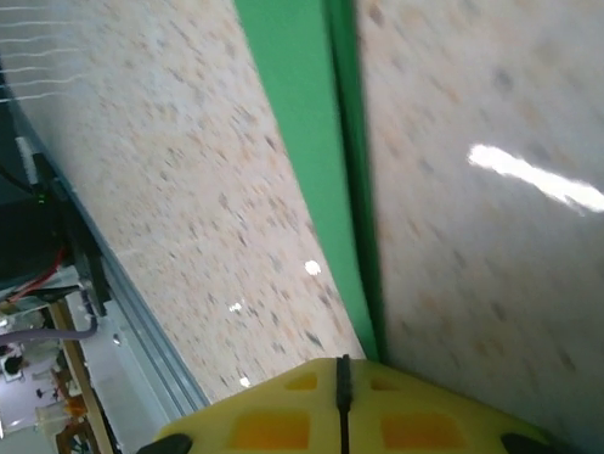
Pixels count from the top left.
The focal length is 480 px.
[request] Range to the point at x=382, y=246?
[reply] 79 millimeters
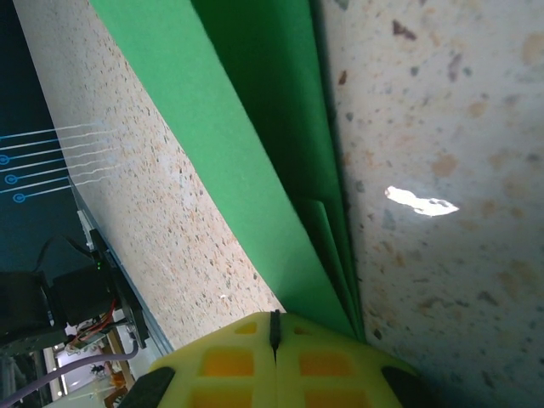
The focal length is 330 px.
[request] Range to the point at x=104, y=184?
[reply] 295 millimeters
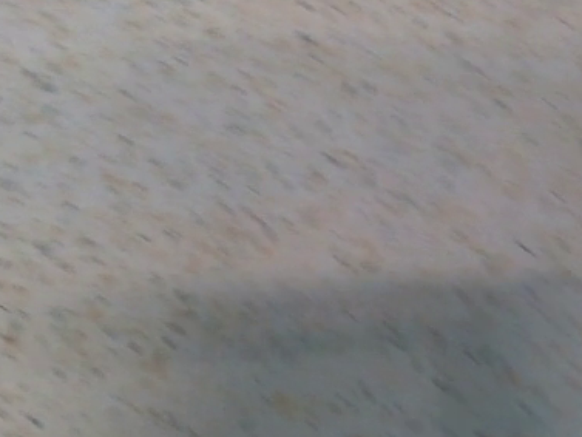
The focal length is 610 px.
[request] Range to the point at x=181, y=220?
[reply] 175 millimeters
